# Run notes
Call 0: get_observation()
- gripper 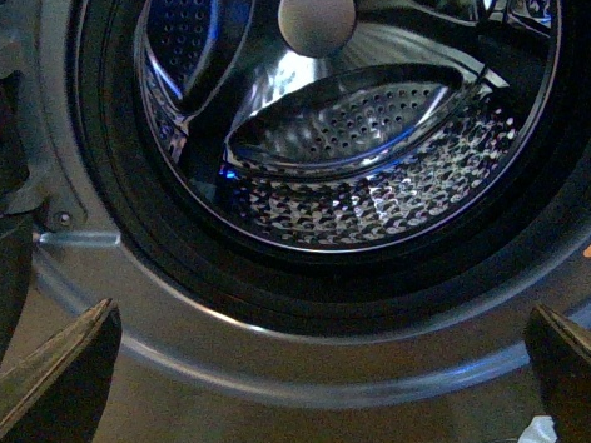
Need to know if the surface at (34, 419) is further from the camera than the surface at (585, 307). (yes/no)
no
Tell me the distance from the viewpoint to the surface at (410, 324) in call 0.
approximately 429 mm
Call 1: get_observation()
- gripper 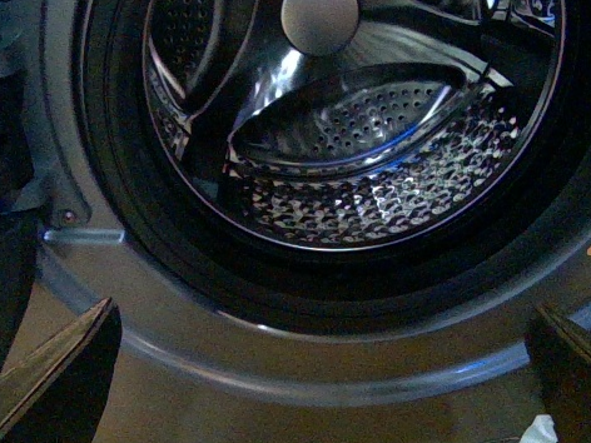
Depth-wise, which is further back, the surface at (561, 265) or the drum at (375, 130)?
the drum at (375, 130)
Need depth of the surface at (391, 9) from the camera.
approximately 708 mm
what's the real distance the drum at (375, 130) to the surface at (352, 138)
approximately 38 mm
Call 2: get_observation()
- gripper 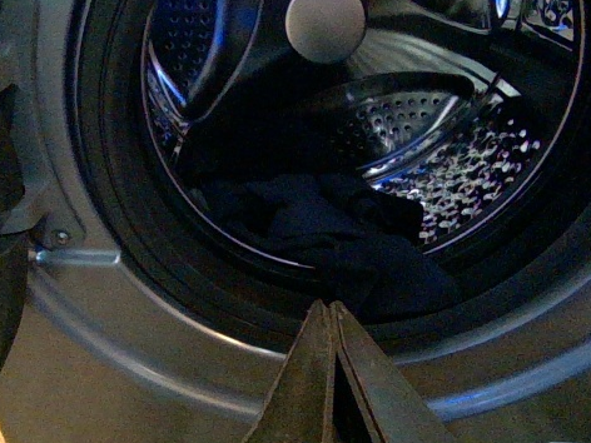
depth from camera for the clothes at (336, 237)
approximately 432 mm
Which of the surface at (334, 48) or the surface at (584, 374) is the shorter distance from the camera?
the surface at (584, 374)
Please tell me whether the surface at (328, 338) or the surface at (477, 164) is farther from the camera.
the surface at (477, 164)
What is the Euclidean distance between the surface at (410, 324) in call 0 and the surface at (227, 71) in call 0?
approximately 477 mm
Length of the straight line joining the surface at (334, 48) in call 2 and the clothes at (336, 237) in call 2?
approximately 373 mm
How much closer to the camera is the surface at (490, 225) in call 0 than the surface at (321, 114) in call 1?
350 mm
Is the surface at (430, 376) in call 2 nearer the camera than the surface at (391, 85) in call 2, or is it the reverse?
the surface at (430, 376) in call 2
